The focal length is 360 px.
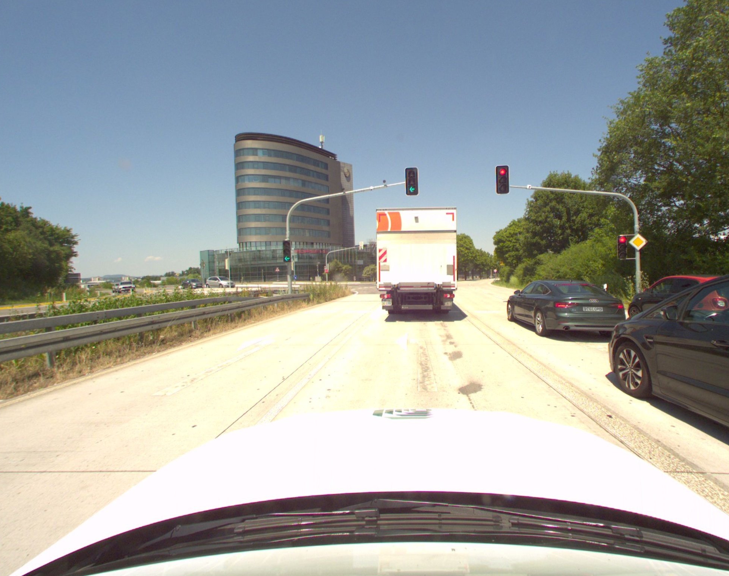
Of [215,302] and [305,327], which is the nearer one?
[305,327]

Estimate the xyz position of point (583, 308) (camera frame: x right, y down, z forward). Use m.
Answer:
(4.92, 0.47, 7.69)

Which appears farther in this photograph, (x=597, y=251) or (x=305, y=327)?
(x=597, y=251)

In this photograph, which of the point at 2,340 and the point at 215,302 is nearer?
the point at 2,340

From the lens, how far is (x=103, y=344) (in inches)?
315

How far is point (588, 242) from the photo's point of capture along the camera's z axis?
33037mm

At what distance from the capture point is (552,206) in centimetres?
3888

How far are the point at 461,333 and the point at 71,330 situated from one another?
7870 mm

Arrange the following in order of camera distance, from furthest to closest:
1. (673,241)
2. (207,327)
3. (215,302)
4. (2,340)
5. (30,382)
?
(673,241) > (215,302) > (207,327) > (2,340) > (30,382)

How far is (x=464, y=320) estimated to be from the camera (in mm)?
11618

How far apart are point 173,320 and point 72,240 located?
2489 inches

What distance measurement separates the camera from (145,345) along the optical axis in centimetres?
833

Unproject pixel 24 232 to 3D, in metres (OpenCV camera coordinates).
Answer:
(-35.81, -5.91, 41.89)

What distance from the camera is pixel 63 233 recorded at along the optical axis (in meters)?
56.3

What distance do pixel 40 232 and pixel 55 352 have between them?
168 feet

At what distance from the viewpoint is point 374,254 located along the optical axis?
1129 centimetres

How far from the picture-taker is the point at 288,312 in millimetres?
15447

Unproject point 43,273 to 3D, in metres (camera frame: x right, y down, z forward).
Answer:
(-35.73, -1.76, 44.25)

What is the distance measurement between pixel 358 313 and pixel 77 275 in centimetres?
7821

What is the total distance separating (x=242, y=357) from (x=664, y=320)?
6660mm

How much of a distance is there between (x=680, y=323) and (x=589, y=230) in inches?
1616

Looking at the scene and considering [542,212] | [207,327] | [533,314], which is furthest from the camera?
[542,212]

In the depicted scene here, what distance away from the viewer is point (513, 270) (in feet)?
213
